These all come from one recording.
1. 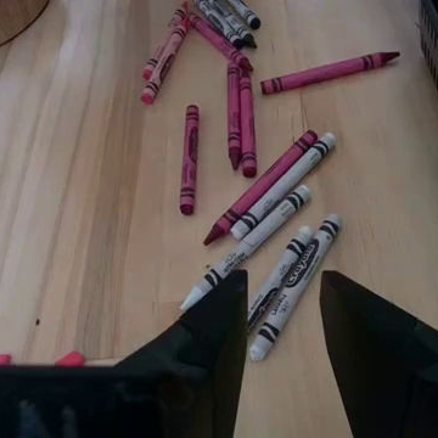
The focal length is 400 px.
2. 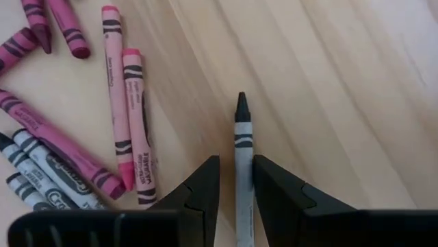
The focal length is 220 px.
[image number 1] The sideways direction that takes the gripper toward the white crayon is right.
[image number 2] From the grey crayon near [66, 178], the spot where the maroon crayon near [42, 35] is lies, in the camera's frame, 16 mm left, 72 mm up and 6 mm forward.
